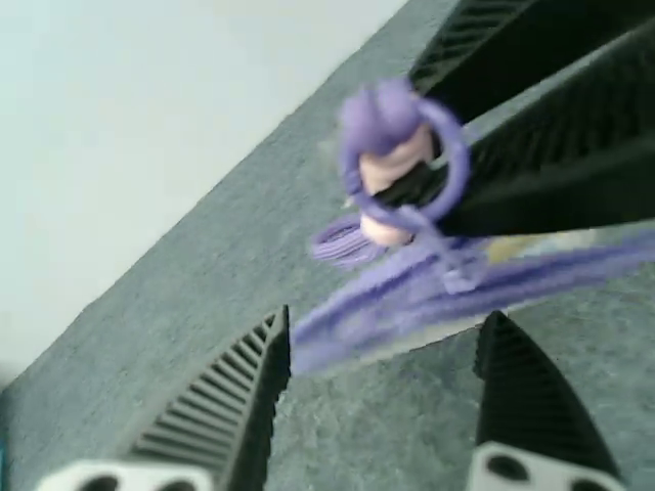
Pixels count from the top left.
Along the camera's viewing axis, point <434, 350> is 0.311 metres out.
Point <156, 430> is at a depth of 0.087 metres.
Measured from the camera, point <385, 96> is 0.087 metres away.
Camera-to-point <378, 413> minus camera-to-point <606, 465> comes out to 0.225 metres.
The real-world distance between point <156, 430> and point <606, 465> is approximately 0.080 metres.
